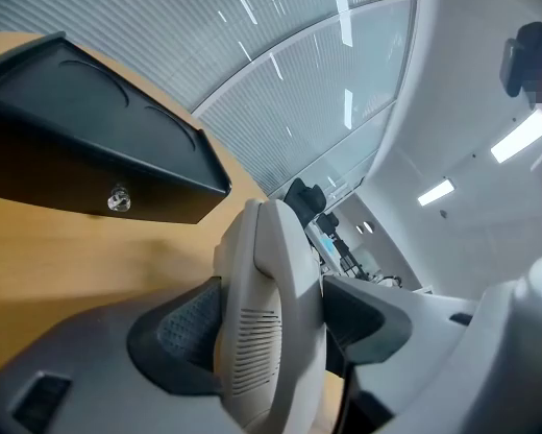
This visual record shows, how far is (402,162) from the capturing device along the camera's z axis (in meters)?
2.650

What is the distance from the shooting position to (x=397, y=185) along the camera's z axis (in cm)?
319.5

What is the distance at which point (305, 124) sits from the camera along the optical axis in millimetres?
958

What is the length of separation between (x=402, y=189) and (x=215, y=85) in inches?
170.03

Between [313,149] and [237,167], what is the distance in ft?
3.046

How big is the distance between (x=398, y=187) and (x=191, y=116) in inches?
172.80

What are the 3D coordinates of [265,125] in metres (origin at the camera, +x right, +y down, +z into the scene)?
(-0.034, -0.522, 0.813)

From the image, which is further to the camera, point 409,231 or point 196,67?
point 409,231

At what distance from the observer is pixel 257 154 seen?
1005 millimetres

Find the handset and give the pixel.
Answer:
(264, 336)

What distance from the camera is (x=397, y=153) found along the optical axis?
2.639 meters

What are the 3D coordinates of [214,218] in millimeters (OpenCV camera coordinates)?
(-101, 4, 272)

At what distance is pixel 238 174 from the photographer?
1.859 feet

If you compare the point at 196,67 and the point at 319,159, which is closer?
the point at 196,67

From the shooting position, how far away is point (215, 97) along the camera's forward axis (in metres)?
0.532

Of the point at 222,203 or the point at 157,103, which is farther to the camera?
the point at 222,203

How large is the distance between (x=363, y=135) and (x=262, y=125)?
134.9cm

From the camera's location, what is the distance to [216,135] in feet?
2.338
